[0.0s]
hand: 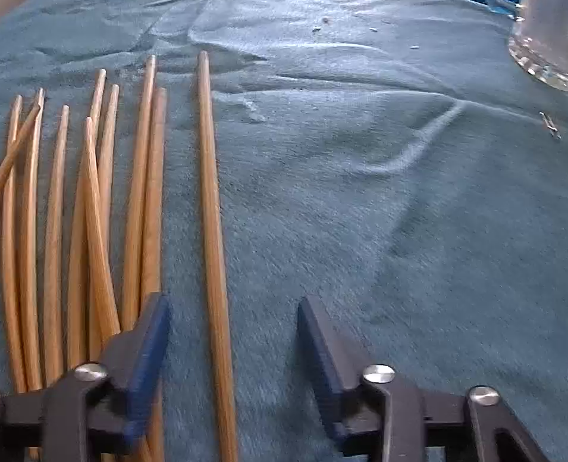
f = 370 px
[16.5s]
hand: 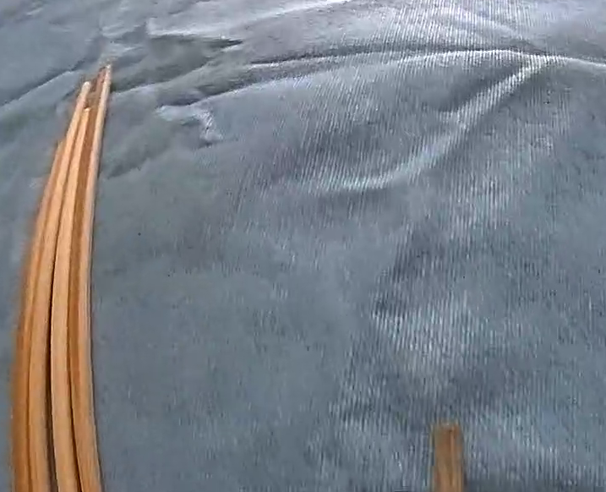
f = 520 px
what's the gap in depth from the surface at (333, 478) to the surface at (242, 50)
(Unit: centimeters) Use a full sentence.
The surface at (242, 50) is more remote from the camera than the surface at (333, 478) by 10.0 cm.

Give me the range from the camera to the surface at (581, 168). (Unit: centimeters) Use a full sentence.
The camera sees the surface at (581, 168) at a depth of 15.2 cm.

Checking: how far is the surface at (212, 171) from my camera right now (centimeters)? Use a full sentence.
Relative to the camera, the surface at (212, 171) sits at a depth of 18.6 cm.

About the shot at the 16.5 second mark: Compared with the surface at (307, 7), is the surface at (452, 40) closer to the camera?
Yes

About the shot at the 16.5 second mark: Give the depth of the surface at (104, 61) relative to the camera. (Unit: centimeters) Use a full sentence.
The surface at (104, 61) appears at a camera distance of 25.3 cm.

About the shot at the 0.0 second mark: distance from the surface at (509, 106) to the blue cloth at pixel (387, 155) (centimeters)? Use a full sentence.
The vector from the surface at (509, 106) to the blue cloth at pixel (387, 155) has a length of 11.5 cm.

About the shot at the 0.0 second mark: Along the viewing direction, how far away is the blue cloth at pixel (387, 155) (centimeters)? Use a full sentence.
The blue cloth at pixel (387, 155) appears at a camera distance of 17.5 cm.

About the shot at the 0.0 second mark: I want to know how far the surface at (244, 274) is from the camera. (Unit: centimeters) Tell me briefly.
The surface at (244, 274) sits 14.1 cm from the camera.

